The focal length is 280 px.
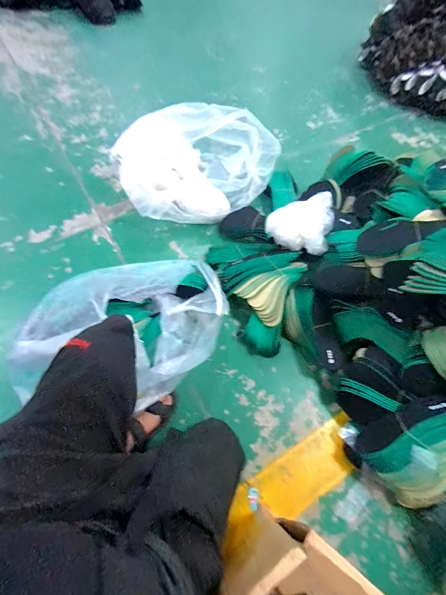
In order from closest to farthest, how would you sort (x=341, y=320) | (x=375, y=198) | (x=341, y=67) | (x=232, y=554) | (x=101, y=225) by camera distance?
(x=232, y=554)
(x=341, y=320)
(x=375, y=198)
(x=101, y=225)
(x=341, y=67)

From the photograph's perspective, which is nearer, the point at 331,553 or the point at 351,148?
the point at 331,553

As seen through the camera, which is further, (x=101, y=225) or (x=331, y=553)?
(x=101, y=225)

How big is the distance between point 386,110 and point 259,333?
1.583 meters

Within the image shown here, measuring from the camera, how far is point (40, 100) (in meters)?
1.556

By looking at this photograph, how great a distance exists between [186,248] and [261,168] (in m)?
0.435

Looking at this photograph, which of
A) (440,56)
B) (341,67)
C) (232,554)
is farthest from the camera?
(341,67)

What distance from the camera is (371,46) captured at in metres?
1.644

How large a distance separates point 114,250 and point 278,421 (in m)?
0.820

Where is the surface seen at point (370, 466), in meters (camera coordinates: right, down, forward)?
(0.372, 0.426, 0.693)

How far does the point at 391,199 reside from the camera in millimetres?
964

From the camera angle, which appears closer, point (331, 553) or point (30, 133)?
point (331, 553)

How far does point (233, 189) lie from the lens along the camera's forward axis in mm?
1137

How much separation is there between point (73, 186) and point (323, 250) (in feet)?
3.776

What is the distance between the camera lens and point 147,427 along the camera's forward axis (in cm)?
70.9

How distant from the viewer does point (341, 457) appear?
2.439ft

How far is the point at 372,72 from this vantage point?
1726 mm

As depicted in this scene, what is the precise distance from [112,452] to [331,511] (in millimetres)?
598

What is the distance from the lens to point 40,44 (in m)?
1.964

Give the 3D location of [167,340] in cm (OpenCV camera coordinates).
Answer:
(-15.7, 12.1, 78.7)

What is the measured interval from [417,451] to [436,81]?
1.800 metres

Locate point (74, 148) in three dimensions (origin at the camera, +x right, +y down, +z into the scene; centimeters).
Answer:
(-74.4, -74.8, 138.2)

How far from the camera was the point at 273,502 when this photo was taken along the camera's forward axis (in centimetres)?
69.6
